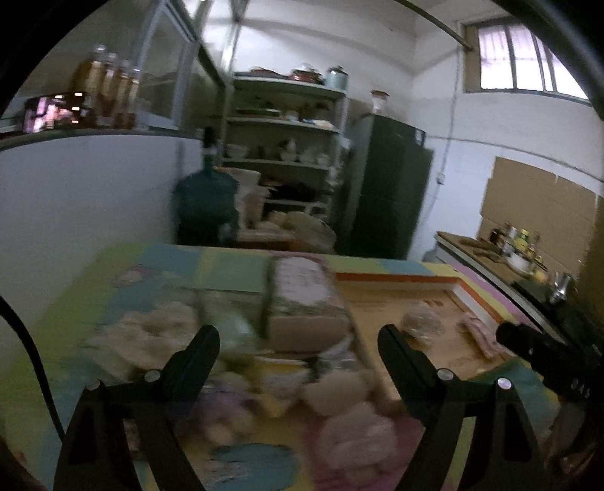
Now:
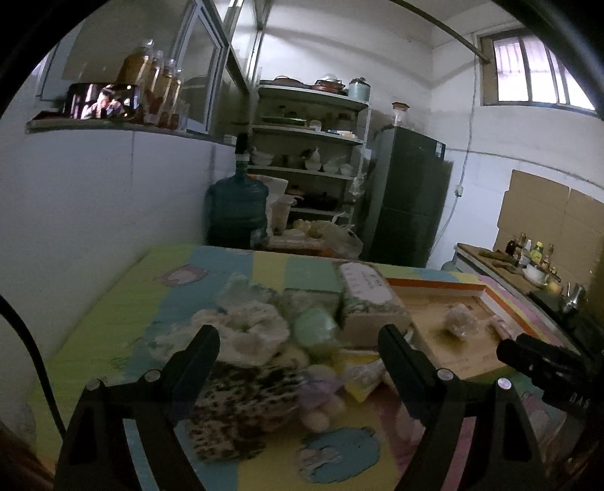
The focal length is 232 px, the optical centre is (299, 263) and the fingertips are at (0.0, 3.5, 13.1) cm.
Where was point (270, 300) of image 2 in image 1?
[194, 302]
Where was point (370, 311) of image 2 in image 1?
[295, 314]
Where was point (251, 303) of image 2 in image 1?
[173, 305]
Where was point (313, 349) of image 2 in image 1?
[225, 356]
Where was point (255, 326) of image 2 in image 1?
[169, 329]
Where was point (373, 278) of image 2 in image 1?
[312, 274]
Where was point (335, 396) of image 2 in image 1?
[241, 409]
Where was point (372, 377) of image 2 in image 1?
[289, 389]
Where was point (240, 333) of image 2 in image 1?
[152, 337]
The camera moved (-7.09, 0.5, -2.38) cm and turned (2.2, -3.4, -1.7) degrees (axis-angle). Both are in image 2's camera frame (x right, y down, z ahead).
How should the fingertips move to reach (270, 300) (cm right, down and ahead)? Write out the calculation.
Match in image 1: (194, 302)
Lens distortion: too large to triangulate
Estimated depth ≈ 26.7 cm
Right of the camera ≈ -3.4 cm
Down from the camera ≈ 4.4 cm
Offset = (right, down, depth) − fingertips = (-3.4, 4.4, 26.7) − (0.0, 3.5, 13.1) = (-3.4, 0.9, 13.6) cm
Would the fingertips close on that exact spot? no
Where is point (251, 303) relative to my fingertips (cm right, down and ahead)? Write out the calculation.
Match in image 1: (173, 305)
Lens distortion: too large to triangulate
Estimated depth ≈ 24.5 cm
Right of the camera ≈ -5.2 cm
Down from the camera ≈ 4.4 cm
Offset = (right, down, depth) − fingertips = (-5.2, 4.4, 24.5) − (0.0, 3.5, 13.1) = (-5.2, 0.9, 11.4) cm
Would the fingertips close on that exact spot? no
